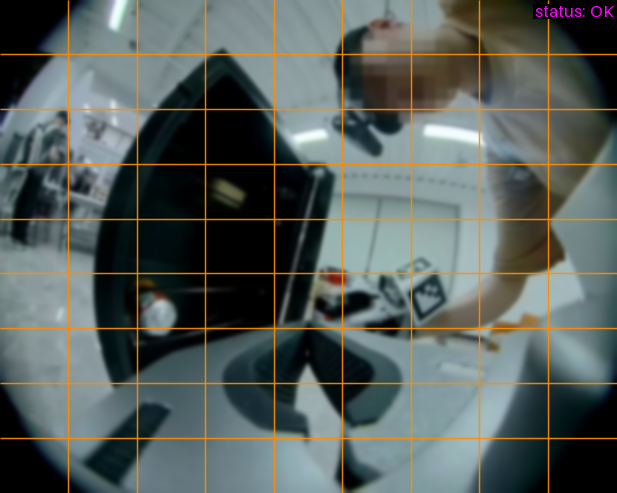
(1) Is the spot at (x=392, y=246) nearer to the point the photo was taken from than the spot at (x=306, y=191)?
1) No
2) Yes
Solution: 1)
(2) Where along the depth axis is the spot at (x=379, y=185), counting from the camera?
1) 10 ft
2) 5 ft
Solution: 1)
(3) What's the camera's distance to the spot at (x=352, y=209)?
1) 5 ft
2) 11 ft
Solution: 2)
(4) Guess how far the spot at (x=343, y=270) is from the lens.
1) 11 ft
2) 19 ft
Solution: 1)
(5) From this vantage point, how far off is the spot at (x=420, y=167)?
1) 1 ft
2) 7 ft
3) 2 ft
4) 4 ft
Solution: 2)
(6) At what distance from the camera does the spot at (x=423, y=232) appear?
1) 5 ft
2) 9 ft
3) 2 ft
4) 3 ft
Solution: 2)
